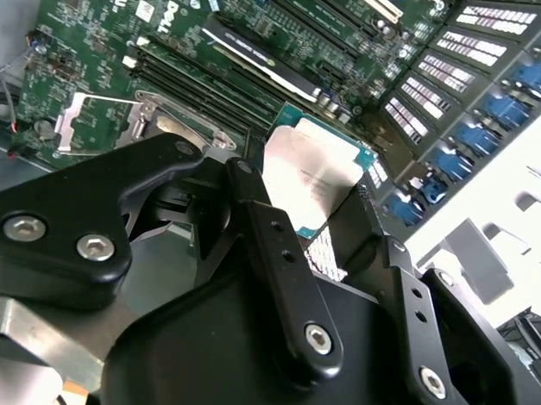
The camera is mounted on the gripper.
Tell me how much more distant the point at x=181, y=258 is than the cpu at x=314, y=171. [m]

The point at x=181, y=258 is farther by 0.22 meters.

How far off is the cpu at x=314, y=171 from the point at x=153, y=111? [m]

Best guess: 0.22 meters.

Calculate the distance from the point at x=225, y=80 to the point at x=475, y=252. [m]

About 0.27 meters, straight-line.

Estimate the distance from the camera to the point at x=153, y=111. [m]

The point at x=153, y=111 sits about 0.31 meters away.

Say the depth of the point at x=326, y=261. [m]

Close to 0.31 meters.

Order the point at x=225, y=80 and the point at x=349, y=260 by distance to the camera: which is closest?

The point at x=349, y=260 is the nearer one.

